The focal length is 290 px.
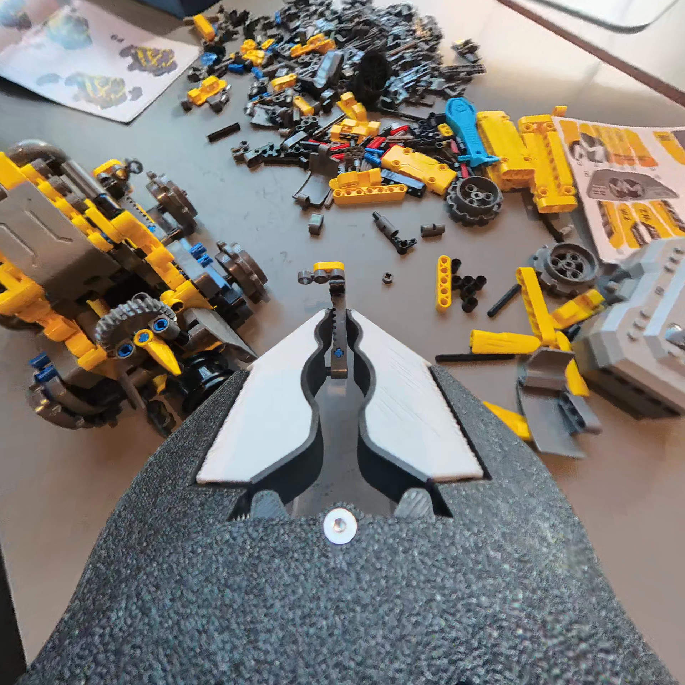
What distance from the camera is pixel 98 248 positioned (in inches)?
4.48

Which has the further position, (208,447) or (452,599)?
(208,447)

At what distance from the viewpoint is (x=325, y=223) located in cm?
21.7

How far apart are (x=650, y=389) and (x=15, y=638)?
32.7 cm

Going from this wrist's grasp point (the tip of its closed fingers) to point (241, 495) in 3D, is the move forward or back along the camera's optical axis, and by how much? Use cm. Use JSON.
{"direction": "back", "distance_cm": 9.3}

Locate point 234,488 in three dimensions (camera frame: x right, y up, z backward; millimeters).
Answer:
(-23, -32, -62)

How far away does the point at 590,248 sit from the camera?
0.20 m

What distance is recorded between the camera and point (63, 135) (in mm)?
257

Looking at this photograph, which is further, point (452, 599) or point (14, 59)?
point (14, 59)

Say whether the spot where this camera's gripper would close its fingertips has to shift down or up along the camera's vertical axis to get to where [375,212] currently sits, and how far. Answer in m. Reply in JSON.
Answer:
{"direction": "up", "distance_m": 0.082}

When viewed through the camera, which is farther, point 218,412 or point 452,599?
point 218,412

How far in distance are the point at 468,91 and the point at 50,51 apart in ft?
1.34

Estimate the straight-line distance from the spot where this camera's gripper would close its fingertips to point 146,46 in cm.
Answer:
38.9

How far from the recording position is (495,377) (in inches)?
6.79

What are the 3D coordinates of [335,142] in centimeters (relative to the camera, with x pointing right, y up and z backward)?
(-0.6, 17.0, -24.4)

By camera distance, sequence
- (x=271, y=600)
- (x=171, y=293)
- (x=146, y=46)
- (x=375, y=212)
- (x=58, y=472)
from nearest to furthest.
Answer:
1. (x=271, y=600)
2. (x=171, y=293)
3. (x=58, y=472)
4. (x=375, y=212)
5. (x=146, y=46)

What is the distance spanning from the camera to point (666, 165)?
9.01 inches

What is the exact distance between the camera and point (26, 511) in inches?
5.93

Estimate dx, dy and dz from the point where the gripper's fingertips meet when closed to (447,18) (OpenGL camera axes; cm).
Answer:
(11.5, 34.0, -16.1)

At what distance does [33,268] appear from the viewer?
10.7 centimetres

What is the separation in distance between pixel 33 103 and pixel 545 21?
1.730ft

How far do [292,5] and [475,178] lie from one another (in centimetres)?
30.3

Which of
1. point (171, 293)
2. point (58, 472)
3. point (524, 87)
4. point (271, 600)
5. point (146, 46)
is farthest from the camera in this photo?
point (146, 46)

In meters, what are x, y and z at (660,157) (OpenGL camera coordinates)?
(0.256, 0.149, -0.231)

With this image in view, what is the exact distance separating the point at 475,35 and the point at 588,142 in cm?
19.3

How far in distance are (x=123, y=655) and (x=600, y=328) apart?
206mm

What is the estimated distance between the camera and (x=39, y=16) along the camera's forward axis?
30.6cm
